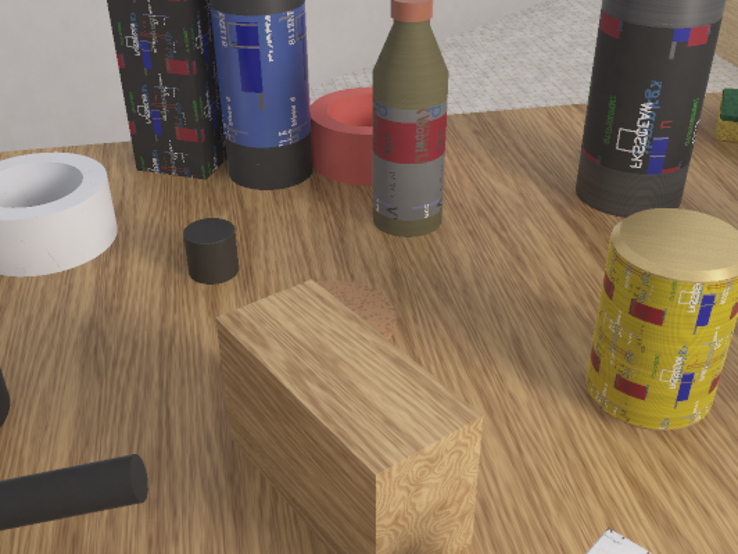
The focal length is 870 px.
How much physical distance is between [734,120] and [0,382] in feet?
2.199

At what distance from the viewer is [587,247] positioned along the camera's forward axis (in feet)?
2.196

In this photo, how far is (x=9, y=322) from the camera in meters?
0.593

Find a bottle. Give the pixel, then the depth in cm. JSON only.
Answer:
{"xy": [409, 121], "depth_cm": 63.1}

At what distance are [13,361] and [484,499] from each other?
314mm

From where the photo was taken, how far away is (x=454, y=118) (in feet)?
2.887

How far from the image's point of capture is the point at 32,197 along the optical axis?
706 mm

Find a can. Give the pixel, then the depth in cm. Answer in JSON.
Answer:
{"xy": [666, 317], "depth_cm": 45.3}

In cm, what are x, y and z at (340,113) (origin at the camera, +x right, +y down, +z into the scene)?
(-2.6, -15.2, 80.8)

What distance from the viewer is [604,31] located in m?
0.658

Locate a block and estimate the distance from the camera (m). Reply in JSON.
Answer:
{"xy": [351, 435], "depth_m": 0.375}

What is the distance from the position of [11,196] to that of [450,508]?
46.8 cm

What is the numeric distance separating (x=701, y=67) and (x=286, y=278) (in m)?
0.344

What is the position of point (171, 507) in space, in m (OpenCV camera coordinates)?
(-0.104, 0.122, 0.454)

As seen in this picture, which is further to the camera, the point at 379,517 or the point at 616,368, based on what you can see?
the point at 616,368

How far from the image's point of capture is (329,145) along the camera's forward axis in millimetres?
751

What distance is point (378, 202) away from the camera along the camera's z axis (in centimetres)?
68.3

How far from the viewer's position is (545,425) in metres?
0.504
